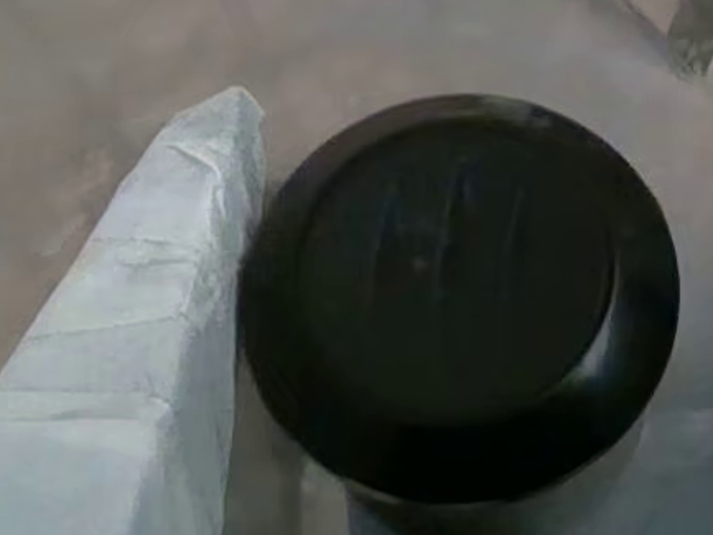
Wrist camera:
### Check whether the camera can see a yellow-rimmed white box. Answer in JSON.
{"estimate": false}

### I want to know how far the surface at (326, 311) is from the camera. Use millimeters. Answer in JSON.
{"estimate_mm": 110}

